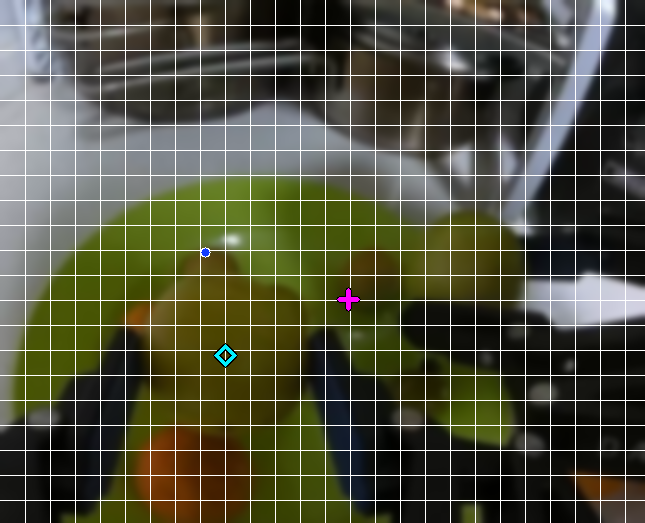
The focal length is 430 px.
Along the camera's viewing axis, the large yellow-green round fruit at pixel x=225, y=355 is 4 in out.
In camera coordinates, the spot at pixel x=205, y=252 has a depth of 7 in.
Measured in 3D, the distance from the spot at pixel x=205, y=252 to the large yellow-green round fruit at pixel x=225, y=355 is 4 in.
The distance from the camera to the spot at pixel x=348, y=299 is 8 in.
